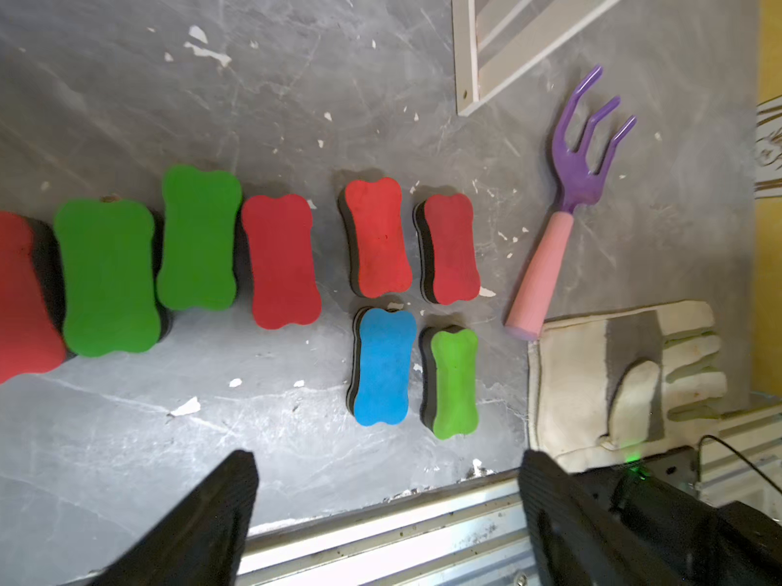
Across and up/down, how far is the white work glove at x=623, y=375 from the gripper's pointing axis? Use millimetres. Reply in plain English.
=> The in-plane displacement from the gripper axis to the white work glove at x=623, y=375 amounts to 229 mm to the right and 125 mm down.
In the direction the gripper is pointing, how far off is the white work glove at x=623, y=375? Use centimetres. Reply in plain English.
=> The remaining forward travel before the fingers are even with the white work glove at x=623, y=375 is 17.8 cm.
